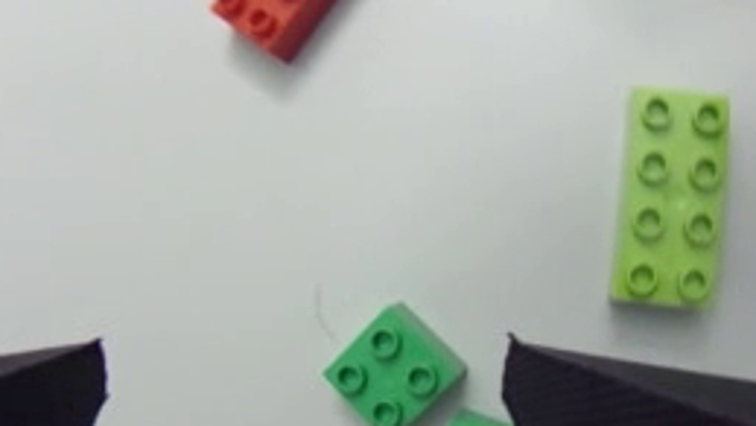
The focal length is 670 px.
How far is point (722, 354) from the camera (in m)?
0.17
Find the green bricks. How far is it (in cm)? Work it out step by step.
Position in the image: (395, 360)
Edges: (356, 411), (434, 333)
Apparent span = sqrt((434 - 356)^2 + (411 - 333)^2) = 110 px
Real span: about 3.5 cm
Depth = focal length * real span / apparent span = 670 * 3.5 / 110 = 21.3 cm
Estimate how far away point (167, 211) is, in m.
0.26
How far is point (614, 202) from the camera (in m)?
0.19
